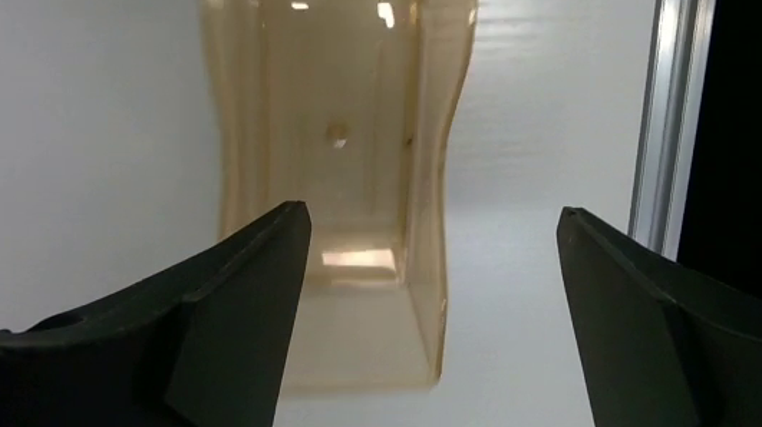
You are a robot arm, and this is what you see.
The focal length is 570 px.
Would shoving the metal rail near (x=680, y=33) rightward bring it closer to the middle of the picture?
no
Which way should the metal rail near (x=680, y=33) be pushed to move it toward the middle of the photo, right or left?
left
